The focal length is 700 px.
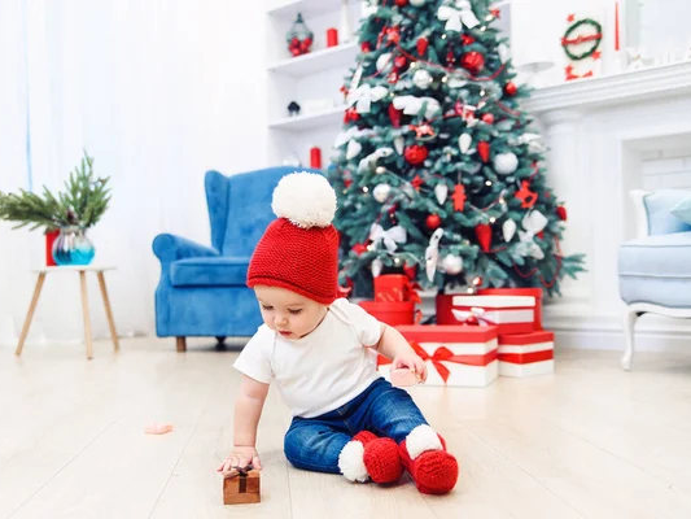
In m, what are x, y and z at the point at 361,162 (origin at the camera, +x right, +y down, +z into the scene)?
(0.07, -0.41, 2.99)

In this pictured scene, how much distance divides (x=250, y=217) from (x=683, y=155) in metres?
2.18

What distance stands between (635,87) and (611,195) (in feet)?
1.70

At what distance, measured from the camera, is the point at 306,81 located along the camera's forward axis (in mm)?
4748

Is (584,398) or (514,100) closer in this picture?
(584,398)

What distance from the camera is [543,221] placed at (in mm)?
2966

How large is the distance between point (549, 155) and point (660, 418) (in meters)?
1.99

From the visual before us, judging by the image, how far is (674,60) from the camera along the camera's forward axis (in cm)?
305

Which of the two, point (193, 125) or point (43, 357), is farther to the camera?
point (193, 125)

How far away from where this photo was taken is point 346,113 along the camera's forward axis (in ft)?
10.4

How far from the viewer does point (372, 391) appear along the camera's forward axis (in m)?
1.35

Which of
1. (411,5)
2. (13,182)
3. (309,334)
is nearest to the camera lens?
(309,334)

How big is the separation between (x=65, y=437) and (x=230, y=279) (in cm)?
176

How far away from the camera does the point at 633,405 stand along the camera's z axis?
1802 millimetres

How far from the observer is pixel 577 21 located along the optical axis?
3295 millimetres

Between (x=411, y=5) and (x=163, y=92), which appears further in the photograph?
(x=163, y=92)

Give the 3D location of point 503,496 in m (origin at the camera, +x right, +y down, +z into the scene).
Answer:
(0.25, 0.37, 1.08)

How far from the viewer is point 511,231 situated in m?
2.88

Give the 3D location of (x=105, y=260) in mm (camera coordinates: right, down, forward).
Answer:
(-1427, 4, 4177)

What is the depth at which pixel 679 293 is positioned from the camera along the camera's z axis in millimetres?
2252

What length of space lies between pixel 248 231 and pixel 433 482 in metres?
2.83

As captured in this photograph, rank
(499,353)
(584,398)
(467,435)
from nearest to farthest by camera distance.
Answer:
(467,435)
(584,398)
(499,353)

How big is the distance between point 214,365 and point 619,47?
232 centimetres
